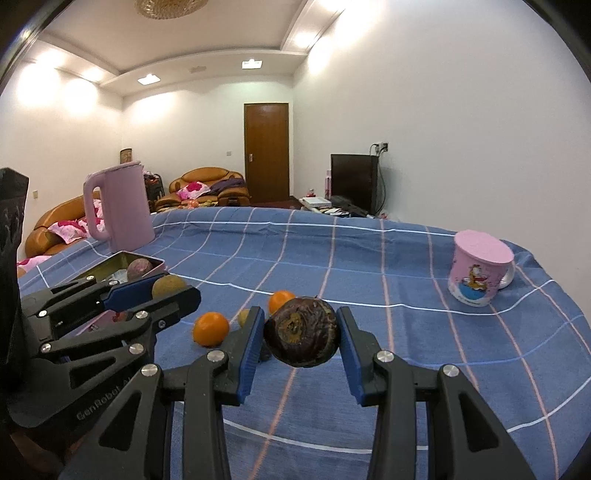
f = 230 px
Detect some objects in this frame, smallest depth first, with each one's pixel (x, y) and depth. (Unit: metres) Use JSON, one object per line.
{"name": "brown round fruit", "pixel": [304, 332], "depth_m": 0.102}
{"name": "brown round fruit", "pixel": [167, 285], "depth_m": 0.133}
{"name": "orange fruit", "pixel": [211, 328], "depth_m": 0.206}
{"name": "pink lidded mug", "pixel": [483, 265], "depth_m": 0.224}
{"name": "orange fruit", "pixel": [279, 298], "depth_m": 0.249}
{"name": "pink plastic pitcher", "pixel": [129, 227], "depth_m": 0.438}
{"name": "black flat-screen television", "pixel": [354, 179], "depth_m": 1.736}
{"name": "pink floral pillow", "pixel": [194, 189], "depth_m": 3.250}
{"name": "brown leather sofa", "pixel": [240, 196], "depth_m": 3.311}
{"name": "brown wooden door", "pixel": [266, 129], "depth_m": 3.959}

